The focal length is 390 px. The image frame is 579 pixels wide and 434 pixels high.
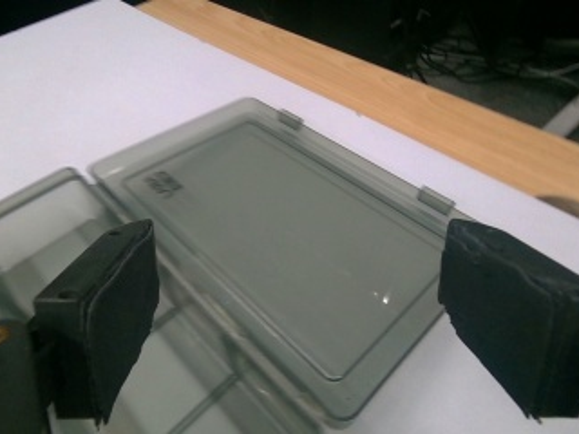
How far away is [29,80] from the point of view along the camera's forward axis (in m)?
0.361

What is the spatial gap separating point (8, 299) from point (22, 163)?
124 millimetres

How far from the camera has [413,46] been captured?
157.4 cm

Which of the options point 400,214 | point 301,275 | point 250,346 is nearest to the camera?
point 250,346

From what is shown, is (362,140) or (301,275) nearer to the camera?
(301,275)

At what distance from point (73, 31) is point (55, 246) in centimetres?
31.8

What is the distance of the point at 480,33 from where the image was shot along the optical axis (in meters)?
1.487

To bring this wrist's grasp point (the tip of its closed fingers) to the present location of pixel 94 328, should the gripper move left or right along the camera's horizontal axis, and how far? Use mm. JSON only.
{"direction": "left", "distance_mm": 34}

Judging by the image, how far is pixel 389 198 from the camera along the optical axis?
0.253 metres

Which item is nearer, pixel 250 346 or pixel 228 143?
pixel 250 346

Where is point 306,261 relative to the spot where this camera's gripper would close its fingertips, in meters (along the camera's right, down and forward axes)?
(0.008, 0.018, 0.110)

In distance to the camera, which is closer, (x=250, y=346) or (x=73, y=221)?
(x=250, y=346)

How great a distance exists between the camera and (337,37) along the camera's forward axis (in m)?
1.430

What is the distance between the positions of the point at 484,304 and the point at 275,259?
14.9 centimetres

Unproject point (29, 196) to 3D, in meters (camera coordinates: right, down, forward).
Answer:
(-0.144, -0.012, 0.208)

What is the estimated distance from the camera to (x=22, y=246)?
0.219 meters

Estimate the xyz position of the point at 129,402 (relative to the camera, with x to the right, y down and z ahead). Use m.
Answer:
(-0.073, 0.084, 0.173)

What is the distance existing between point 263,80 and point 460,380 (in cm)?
27.6

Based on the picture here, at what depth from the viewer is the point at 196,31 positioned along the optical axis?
45.6cm

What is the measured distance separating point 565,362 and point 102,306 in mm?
78

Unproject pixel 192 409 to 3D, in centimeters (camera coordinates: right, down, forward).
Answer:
(-4.3, 8.5, 17.1)

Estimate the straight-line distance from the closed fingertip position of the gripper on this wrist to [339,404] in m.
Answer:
0.099

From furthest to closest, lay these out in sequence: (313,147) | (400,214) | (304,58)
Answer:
(304,58) > (313,147) > (400,214)

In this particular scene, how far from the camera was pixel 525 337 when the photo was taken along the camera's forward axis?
0.237 feet

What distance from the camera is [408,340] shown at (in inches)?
7.58

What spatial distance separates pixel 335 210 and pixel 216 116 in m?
0.135

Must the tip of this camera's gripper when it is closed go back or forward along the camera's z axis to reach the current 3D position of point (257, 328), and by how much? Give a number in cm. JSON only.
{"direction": "forward", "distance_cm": 8.3}
